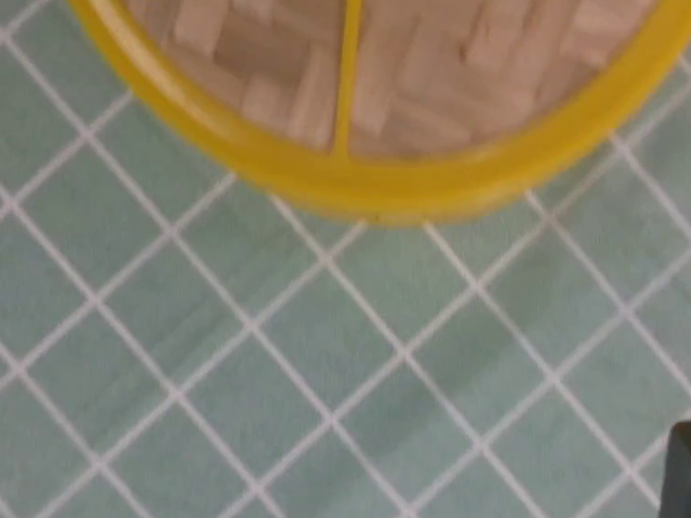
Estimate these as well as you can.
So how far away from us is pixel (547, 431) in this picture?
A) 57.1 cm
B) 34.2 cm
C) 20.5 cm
B)
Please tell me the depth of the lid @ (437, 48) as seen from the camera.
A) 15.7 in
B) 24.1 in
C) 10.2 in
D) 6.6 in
C)
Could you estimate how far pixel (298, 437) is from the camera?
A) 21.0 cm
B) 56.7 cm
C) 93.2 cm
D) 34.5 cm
D)
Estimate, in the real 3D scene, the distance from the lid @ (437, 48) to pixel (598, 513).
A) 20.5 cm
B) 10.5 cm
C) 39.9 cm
A)
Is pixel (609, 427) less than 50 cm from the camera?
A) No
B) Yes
B)
